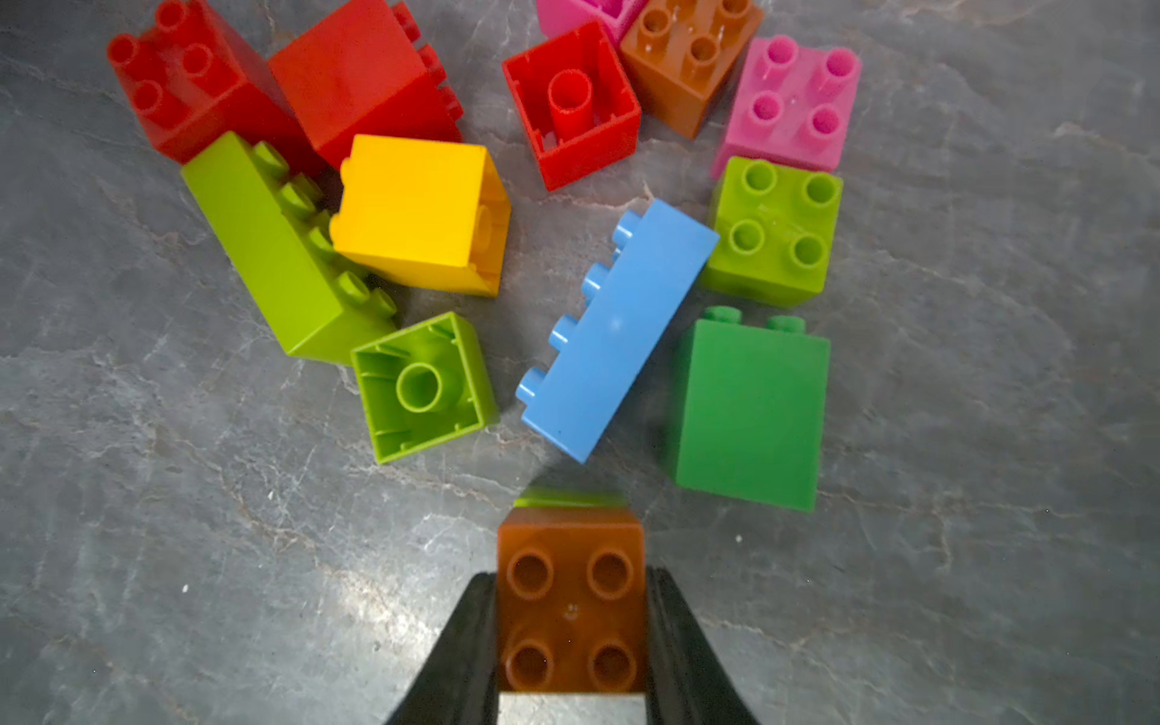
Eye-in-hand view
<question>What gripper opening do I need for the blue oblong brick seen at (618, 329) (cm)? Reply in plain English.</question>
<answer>The span of the blue oblong brick seen at (618, 329) from edge to edge is 1.9 centimetres.</answer>
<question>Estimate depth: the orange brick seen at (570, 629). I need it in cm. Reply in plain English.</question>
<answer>The orange brick seen at (570, 629) has a depth from the camera of 8.0 centimetres.</answer>
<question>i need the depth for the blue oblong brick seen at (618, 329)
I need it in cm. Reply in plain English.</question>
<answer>In this image, the depth of the blue oblong brick seen at (618, 329) is roughly 10.2 centimetres.</answer>
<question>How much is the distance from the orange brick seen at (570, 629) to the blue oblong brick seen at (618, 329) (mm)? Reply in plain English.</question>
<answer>The vector from the orange brick seen at (570, 629) to the blue oblong brick seen at (618, 329) has a length of 62 millimetres.</answer>
